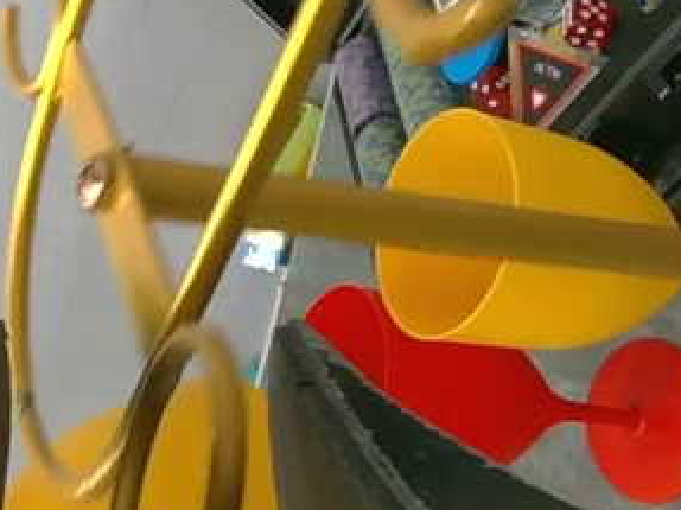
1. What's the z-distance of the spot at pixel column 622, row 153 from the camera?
48.3 cm.
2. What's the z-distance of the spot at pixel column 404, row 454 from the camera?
9.6 cm.
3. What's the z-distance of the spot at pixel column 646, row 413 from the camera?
50.6 cm.
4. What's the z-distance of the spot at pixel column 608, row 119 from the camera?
47.4 cm.
